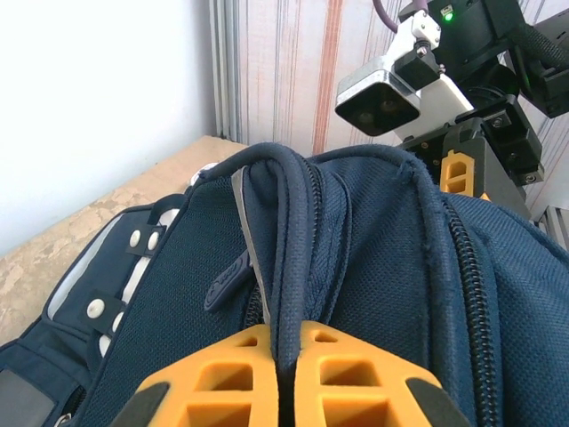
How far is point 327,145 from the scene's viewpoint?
80.2 cm

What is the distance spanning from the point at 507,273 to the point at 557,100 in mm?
206

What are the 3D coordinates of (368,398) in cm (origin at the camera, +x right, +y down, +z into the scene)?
(1.5, 3.2, 5.8)

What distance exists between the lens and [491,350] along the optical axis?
0.292 feet

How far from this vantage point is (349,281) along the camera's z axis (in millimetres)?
109

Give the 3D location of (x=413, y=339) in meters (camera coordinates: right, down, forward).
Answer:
(0.035, 0.034, 0.091)

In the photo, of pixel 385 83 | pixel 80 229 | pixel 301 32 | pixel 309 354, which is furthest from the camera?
pixel 301 32

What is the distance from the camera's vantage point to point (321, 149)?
2.671 ft

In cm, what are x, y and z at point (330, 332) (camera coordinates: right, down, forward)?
(1.2, 2.9, 8.2)

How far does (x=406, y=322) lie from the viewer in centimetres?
9.4

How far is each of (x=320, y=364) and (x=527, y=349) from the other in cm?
6.3

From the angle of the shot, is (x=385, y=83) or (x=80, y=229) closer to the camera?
(x=385, y=83)

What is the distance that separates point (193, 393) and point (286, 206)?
0.052m

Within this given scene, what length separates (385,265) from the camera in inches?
4.20

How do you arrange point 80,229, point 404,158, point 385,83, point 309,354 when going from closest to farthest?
point 309,354
point 404,158
point 385,83
point 80,229

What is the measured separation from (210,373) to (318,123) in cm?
75.8

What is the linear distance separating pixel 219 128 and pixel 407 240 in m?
0.850

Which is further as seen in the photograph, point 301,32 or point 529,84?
point 301,32

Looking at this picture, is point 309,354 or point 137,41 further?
point 137,41

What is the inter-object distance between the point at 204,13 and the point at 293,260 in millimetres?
847

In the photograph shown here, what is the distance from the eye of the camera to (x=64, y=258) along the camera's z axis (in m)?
0.486

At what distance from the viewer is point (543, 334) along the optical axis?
9.3 centimetres

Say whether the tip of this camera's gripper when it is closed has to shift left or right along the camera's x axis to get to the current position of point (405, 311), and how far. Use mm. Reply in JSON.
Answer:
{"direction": "right", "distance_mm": 34}

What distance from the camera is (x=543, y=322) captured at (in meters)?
0.095

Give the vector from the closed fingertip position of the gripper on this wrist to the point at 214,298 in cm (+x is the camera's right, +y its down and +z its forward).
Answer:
(-2.5, -0.2, 3.4)

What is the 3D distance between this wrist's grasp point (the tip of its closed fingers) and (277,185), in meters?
0.044

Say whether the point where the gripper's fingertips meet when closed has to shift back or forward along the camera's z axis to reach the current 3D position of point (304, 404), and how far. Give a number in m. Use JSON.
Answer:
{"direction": "back", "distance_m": 0.037}
